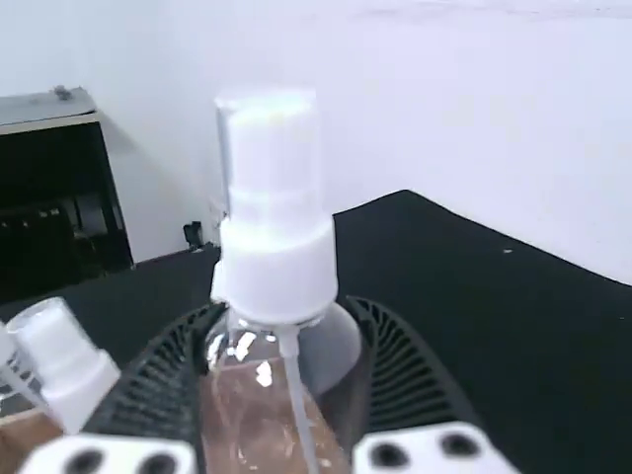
What's the z-distance of the spot at pixel 25,83 from the camera, in centimetres?
Answer:
Approximately 165.7 centimeters.
How far is the spot at pixel 25,83 located from the spot at pixel 536,139, in centimetres?
Answer:
Roughly 181.8 centimeters in a straight line.
Let me know the depth of the spot at pixel 513,425. I need it in centimetres.
Answer:
Close to 27.0 centimeters.
